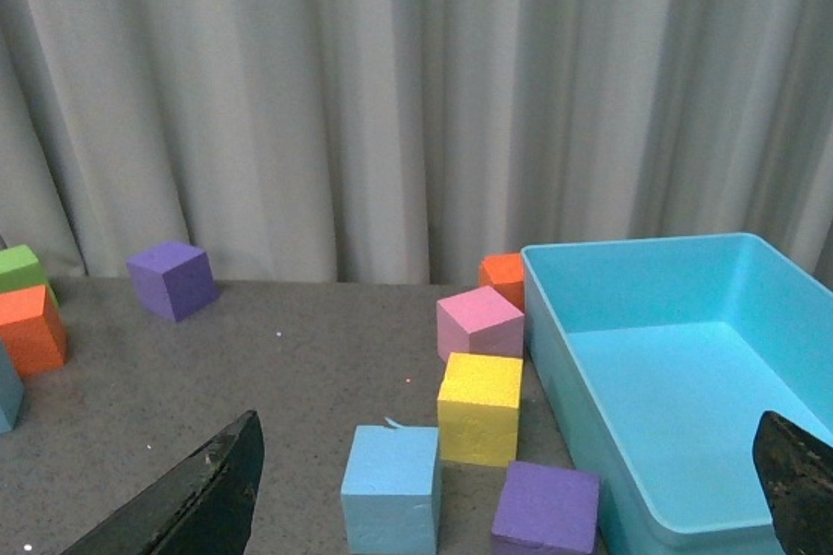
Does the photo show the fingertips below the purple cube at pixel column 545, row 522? no
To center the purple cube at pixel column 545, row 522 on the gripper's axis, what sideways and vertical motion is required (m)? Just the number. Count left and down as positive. [-0.047, 0.213]
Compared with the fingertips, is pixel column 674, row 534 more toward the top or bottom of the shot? bottom
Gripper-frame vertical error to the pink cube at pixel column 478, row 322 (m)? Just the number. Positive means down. 0.210
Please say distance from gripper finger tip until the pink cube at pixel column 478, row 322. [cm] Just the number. 41.4
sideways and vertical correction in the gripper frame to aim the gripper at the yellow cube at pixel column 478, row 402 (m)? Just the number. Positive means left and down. [-0.013, 0.208]
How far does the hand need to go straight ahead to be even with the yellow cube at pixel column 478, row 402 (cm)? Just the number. 25.2
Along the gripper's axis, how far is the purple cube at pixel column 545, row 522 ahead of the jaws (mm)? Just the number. 153
